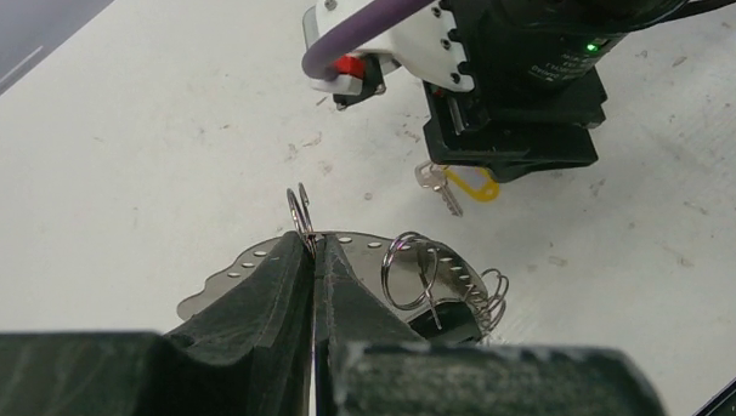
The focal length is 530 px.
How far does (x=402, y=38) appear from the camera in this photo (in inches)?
9.15

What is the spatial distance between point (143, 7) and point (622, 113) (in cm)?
53.6

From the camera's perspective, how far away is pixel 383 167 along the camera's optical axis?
42.3cm

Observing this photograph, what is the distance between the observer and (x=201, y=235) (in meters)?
0.449

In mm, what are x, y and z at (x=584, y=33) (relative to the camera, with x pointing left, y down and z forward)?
(-89, -72, 219)

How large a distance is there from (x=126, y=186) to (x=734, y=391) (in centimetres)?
49.3

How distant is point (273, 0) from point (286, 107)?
14.5 cm

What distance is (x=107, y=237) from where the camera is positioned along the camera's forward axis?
480 mm

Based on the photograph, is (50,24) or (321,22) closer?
(321,22)

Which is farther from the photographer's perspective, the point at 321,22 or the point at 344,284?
the point at 321,22

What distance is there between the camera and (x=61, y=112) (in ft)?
1.894

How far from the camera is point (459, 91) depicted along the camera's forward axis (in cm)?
25.3

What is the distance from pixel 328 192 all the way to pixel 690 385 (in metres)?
0.269

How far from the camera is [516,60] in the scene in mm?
247

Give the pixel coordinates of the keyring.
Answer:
(386, 274)

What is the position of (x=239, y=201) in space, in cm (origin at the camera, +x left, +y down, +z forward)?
(11.2, -0.5, 45.1)

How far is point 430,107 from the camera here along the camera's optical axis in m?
0.261

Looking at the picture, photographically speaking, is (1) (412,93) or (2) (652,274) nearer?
(2) (652,274)
